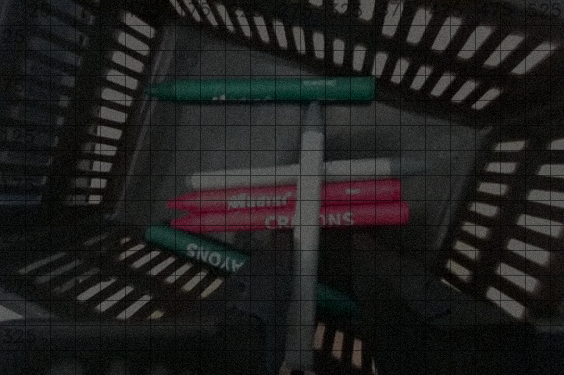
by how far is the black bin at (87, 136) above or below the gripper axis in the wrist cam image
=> Approximately 2.9 centimetres up.
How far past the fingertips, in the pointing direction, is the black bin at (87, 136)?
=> About 3.4 centimetres along the axis.
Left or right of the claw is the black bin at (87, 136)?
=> Pretty sure it's left.
